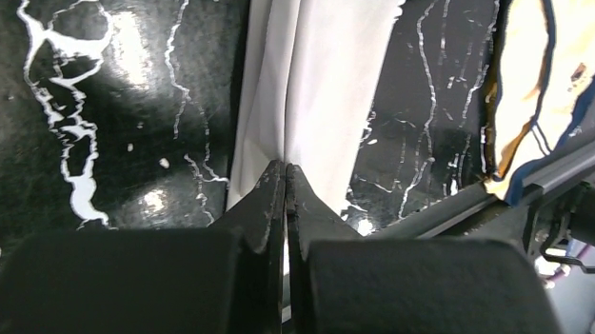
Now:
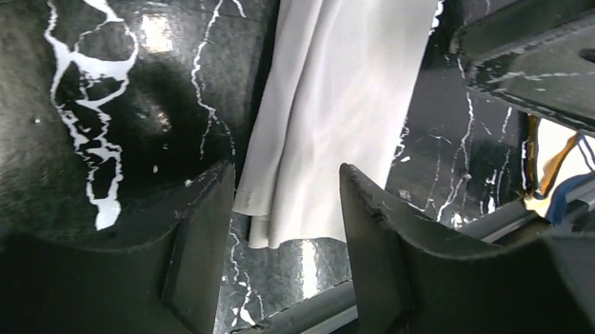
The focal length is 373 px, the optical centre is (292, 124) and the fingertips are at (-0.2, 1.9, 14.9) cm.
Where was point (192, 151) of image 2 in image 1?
[167, 131]
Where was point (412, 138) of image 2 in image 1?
[379, 122]
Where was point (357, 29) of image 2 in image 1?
[333, 13]
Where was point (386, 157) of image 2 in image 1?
[354, 139]
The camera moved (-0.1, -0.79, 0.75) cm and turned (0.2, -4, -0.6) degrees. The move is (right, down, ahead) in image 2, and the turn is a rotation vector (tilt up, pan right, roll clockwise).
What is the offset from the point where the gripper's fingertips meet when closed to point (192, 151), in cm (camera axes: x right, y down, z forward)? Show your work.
Match in image 1: (167, 131)
Lens distortion: small
With the camera's turn undone = (167, 131) rotated by (-0.2, 4, 0.6) degrees = (195, 131)
Disparity in y = 131 − 151 = -20 px
Pixels from centre = 131 − 124 = 7 px
Depth = (focal length × move down − pixels from centre × move ahead) / disparity = (373 × (-0.79) − 7 × 0.75) / (-20) = (-294.67 − 5.25) / (-20) = -299.92 / (-20) = 15.0 cm
Right of the camera = (x − centre x) × depth / focal length = (192 − 292) × 15.0 / 373 = -4.0 cm
Down from the camera = (y − centre y) × depth / focal length = (151 − 124) × 15.0 / 373 = 1.1 cm
From the fingertips = (right, down, depth) − fingertips = (-4.0, 1.1, 15.0) − (-0.2, 1.9, 14.9) = (-3.8, -0.8, 0.1) cm
Between the fingers? maybe
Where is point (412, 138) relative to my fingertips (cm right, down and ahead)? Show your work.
Match in image 1: (379, 122)
Lens distortion: small
With the camera's turn undone = (379, 122) rotated by (-0.2, 4, 0.6) degrees = (407, 124)
Disparity in y = 124 − 138 = -14 px
Pixels from centre = 124 − 124 = 0 px
Depth = (focal length × move down − pixels from centre × move ahead) / disparity = (373 × (-0.79) − 0 × 0.75) / (-14) = (-294.67 − 0) / (-14) = -294.67 / (-14) = 21.0 cm
Right of the camera = (x − centre x) × depth / focal length = (412 − 292) × 21.0 / 373 = 6.8 cm
Down from the camera = (y − centre y) × depth / focal length = (138 − 124) × 21.0 / 373 = 0.8 cm
From the fingertips = (right, down, depth) − fingertips = (6.8, 0.8, 21.0) − (-0.2, 1.9, 14.9) = (7.0, -1.1, 6.1) cm
Between the fingers? no
